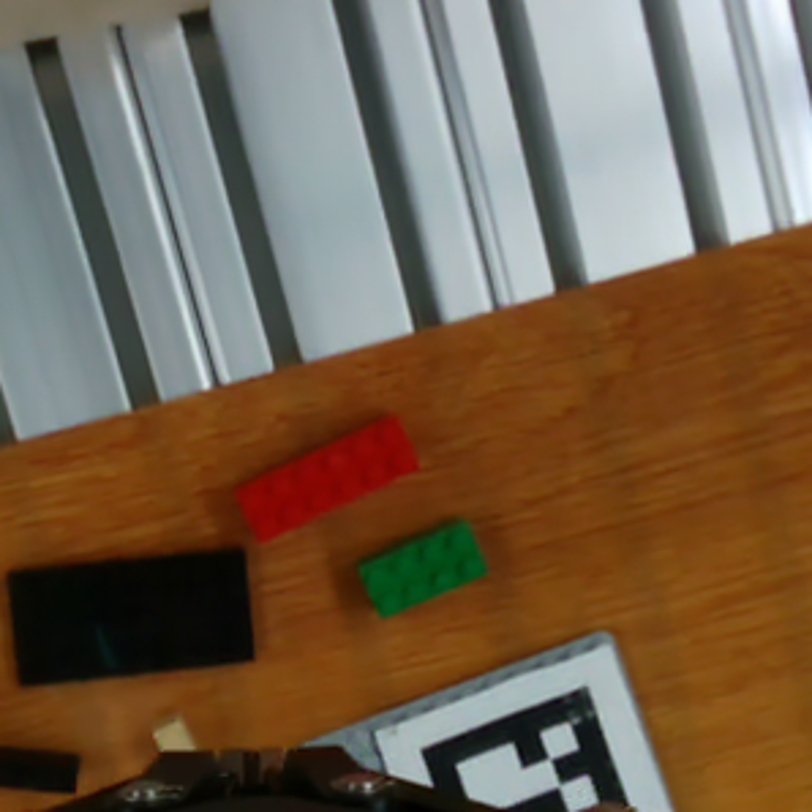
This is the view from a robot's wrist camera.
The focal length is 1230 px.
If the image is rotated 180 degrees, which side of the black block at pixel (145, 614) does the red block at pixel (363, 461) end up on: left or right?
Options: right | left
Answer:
left
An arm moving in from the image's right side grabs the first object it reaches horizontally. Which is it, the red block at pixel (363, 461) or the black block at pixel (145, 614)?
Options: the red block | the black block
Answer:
the red block
